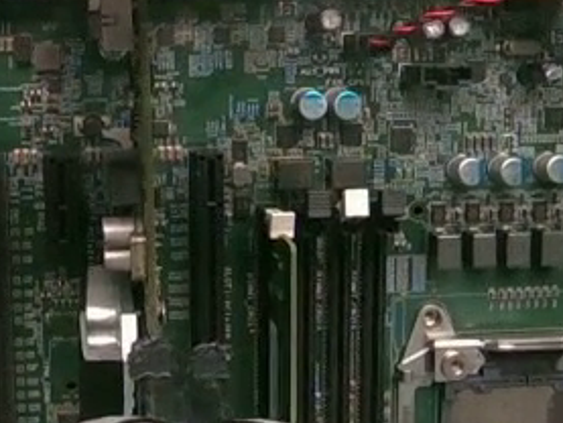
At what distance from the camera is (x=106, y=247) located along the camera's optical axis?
16.9 cm

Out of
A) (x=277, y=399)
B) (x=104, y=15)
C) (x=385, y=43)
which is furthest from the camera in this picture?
(x=277, y=399)

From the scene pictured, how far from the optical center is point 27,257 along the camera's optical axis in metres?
0.224

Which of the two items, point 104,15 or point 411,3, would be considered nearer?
point 104,15

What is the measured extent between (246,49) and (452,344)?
10.5 cm

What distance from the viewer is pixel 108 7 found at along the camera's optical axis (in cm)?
15.1

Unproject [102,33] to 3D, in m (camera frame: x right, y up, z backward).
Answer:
(-0.035, 0.035, -0.152)

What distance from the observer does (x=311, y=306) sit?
0.792 ft

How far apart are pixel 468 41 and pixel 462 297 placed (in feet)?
0.249

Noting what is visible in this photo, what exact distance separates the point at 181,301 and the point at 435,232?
7.7 cm

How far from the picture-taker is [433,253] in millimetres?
248

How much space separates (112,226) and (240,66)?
0.254 ft

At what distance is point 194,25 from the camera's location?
0.727 ft

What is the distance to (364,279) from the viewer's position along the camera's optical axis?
24.3 centimetres

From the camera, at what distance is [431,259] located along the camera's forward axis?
0.819 ft

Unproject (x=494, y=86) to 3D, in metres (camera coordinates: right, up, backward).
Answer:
(0.061, 0.037, -0.245)

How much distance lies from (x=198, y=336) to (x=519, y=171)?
10.3 cm

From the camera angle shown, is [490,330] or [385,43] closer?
[385,43]

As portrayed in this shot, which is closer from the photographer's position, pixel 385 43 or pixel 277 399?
pixel 385 43

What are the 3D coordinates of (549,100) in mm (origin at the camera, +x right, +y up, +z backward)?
(77, 33, -250)

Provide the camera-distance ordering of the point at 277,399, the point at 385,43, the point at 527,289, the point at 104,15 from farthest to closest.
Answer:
the point at 527,289, the point at 277,399, the point at 385,43, the point at 104,15

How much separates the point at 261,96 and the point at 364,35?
0.033 m

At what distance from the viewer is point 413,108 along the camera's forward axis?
0.789 feet
